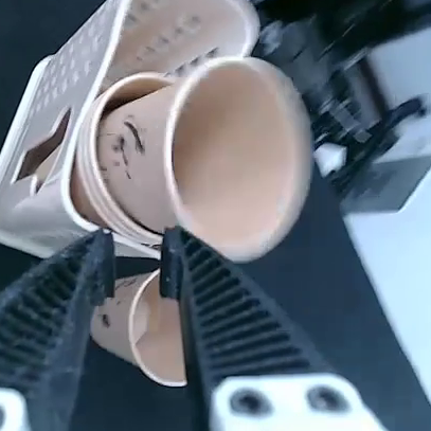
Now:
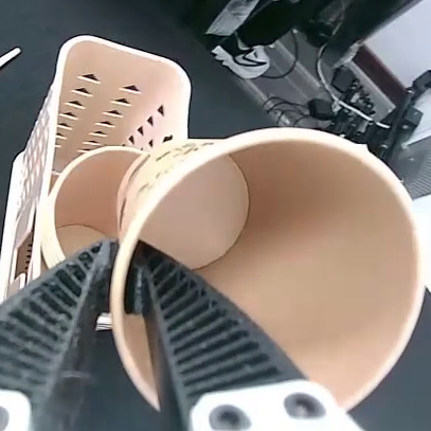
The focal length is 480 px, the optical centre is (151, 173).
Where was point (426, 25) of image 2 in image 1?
out of view
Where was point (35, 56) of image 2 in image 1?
out of view
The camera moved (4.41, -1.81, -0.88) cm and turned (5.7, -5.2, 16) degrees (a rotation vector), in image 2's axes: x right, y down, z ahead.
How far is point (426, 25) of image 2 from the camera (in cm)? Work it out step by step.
In image 1: out of view, so can't triangulate
Depth ≈ 134.3 cm
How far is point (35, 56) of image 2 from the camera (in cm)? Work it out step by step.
In image 1: out of view, so can't triangulate
Depth ≈ 42.2 cm
